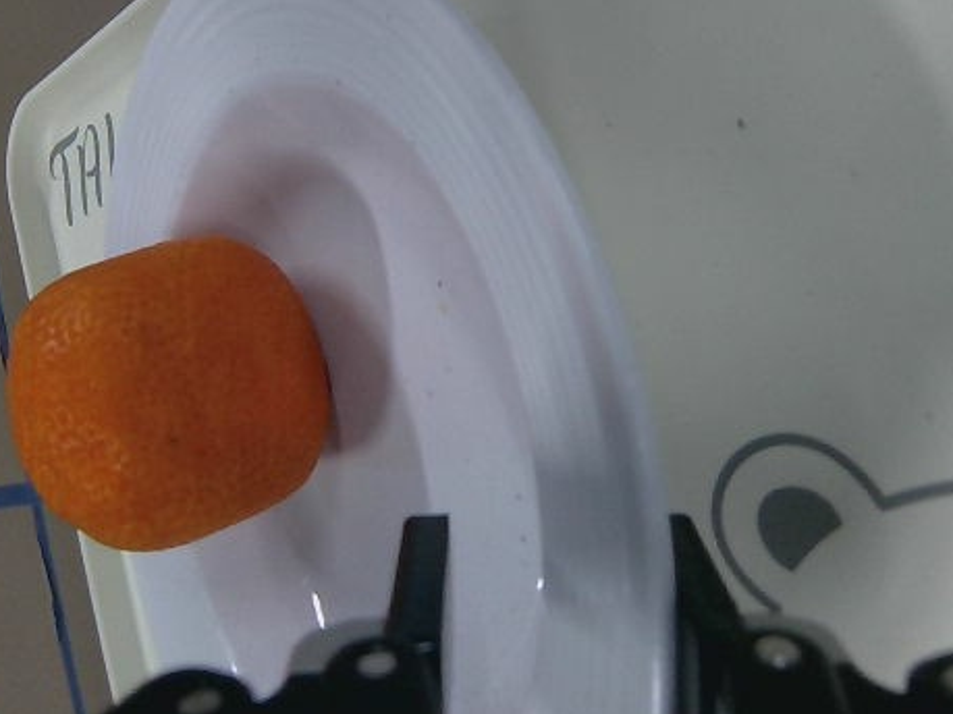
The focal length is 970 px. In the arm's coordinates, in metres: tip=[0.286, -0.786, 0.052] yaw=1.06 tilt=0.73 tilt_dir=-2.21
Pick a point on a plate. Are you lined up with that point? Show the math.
Plate: pixel (324, 117)
Spot straight below the gripper: (681, 505)
Error right in the picture ≈ -0.066 m
Error up in the picture ≈ 0.081 m
Picture right, in the arm's axes = (cos(yaw), sin(yaw)) = (cos(1.06), sin(1.06)) = (0.489, 0.872)
Picture up, in the arm's axes = (-sin(yaw), cos(yaw)) = (-0.872, 0.489)
Move = error right × picture right + error up × picture up = -0.066 × (0.489, 0.872) + 0.081 × (-0.872, 0.489) = (-0.103, -0.018) m
Goal = tip + move = (0.286, -0.786) + (-0.103, -0.018) = (0.183, -0.804) m
Distance to move = √((-0.103)² + (-0.018)²) = 0.105 m
Lined up (within 0.02 m)? 0.105 ≥ 0.02, so no
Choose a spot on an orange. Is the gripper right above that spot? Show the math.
Orange: pixel (171, 401)
Spot straight below the gripper: (681, 505)
Error right in the picture ≈ -0.098 m
Error up in the picture ≈ 0.018 m
Picture right, in the arm's axes = (cos(yaw), sin(yaw)) = (cos(1.06), sin(1.06)) = (0.489, 0.872)
Picture up, in the arm's axes = (-sin(yaw), cos(yaw)) = (-0.872, 0.489)
Move = error right × picture right + error up × picture up = -0.098 × (0.489, 0.872) + 0.018 × (-0.872, 0.489) = (-0.064, -0.077) m
Goal = tip + move = (0.286, -0.786) + (-0.064, -0.077) = (0.222, -0.863) m
Distance to move = √((-0.064)² + (-0.077)²) = 0.100 m
Lined up (within 0.02 m)? 0.100 ≥ 0.02, so no
